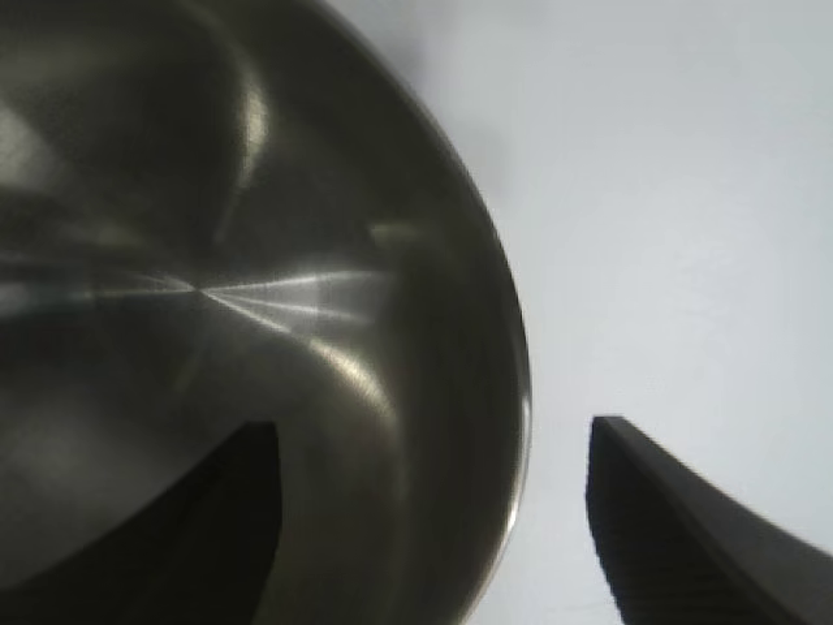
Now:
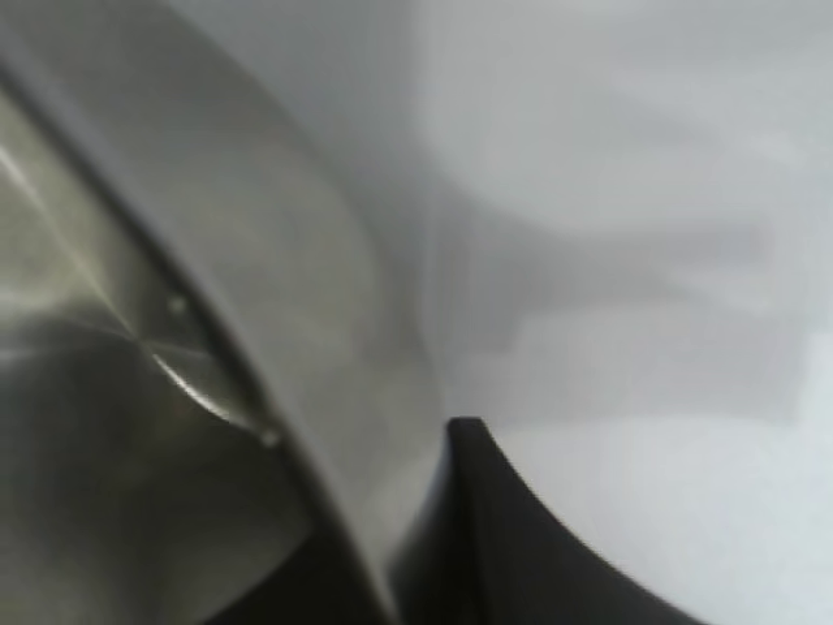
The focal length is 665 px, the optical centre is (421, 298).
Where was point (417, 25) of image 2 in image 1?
out of view
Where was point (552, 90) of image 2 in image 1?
out of view
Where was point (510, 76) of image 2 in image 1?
out of view
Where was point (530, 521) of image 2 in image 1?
on the gripper
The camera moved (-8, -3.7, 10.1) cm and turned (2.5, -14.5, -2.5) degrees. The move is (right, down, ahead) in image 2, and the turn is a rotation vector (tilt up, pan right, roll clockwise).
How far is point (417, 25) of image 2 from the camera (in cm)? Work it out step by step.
In image 1: out of view, so can't triangulate
Depth ≈ 13.3 cm
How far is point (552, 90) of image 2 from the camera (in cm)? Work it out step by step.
In image 1: out of view, so can't triangulate
Depth ≈ 13.0 cm
